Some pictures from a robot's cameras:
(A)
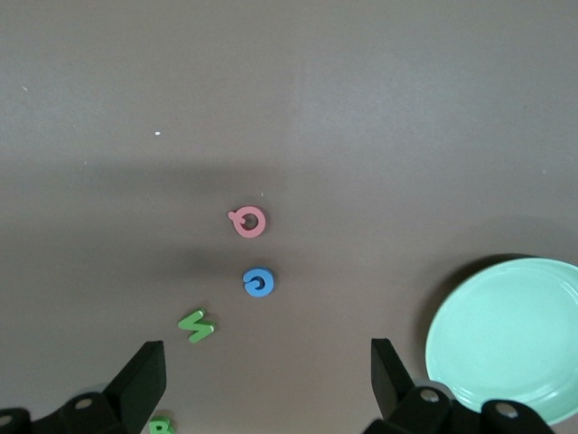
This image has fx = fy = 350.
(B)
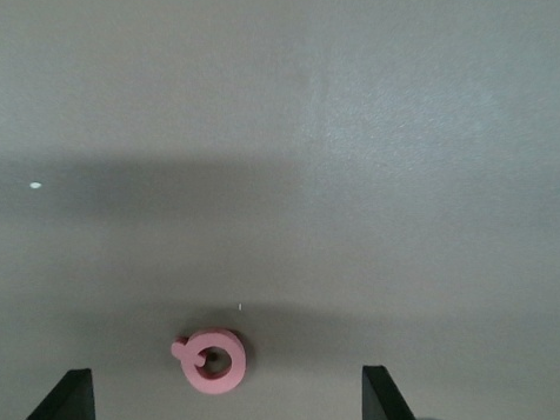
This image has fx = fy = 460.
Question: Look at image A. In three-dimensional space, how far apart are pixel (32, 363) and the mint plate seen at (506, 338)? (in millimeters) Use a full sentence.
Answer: Pixel (32, 363) and the mint plate seen at (506, 338) sit about 539 mm from each other.

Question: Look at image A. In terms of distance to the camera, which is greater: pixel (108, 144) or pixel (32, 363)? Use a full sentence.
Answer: Ranking pixel (108, 144) and pixel (32, 363) by depth, the farther comes out as pixel (32, 363).

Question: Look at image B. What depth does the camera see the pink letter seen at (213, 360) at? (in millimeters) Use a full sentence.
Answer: Measured from the camera, the pink letter seen at (213, 360) is 234 mm away.

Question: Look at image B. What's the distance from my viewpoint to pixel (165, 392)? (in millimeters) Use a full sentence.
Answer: Seen from the camera, pixel (165, 392) lies at a depth of 236 mm.

